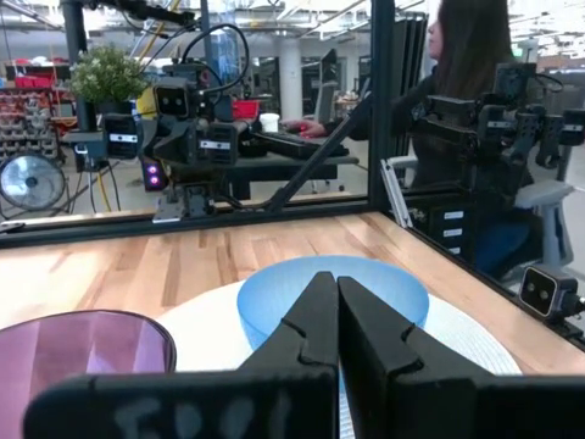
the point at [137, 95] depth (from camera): 19.3in.
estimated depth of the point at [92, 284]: 17.0in.
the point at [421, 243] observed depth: 19.2in.
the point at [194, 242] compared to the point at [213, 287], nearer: The point at [213, 287].
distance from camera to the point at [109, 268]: 18.1in.
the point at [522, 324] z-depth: 13.3in.
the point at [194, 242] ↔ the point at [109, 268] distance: 4.1in.
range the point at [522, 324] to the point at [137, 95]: 19.2in.
